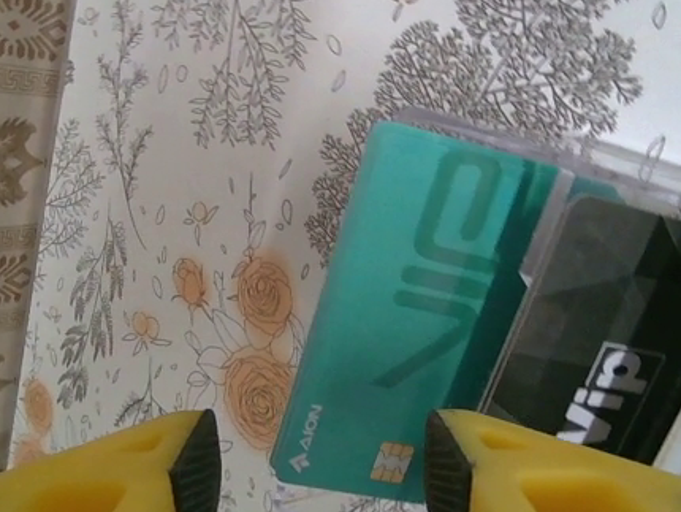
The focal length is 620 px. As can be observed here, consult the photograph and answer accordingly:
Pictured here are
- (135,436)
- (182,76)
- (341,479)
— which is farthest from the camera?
(182,76)

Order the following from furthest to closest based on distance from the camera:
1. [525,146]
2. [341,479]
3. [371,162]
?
[525,146] > [341,479] > [371,162]

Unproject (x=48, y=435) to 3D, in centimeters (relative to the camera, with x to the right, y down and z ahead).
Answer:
(-15.5, 9.5, 32.5)

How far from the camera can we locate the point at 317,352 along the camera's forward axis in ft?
0.453

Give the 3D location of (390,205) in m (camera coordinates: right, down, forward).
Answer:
(0.010, -0.010, 0.126)

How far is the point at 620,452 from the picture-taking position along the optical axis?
0.134 metres

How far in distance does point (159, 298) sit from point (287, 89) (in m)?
0.110

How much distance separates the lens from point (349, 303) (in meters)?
0.134

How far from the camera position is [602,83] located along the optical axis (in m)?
0.161

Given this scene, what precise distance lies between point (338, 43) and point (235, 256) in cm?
8.9

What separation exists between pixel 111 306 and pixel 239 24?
0.143 metres

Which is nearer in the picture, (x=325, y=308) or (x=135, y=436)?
(x=135, y=436)

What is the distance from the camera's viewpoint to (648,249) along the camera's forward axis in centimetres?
11.7

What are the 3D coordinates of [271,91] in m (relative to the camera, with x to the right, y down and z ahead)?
(-0.025, -0.059, 0.218)

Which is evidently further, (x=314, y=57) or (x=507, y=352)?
(x=314, y=57)

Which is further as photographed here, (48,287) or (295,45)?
(48,287)

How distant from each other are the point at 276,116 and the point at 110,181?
0.100m

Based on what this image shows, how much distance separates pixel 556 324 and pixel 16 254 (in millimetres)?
315

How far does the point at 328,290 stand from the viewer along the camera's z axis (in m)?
0.134

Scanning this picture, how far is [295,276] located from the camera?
8.77 inches

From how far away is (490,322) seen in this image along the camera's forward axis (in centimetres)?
13.7

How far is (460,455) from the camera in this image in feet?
0.257

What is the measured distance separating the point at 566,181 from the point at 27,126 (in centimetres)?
29.3
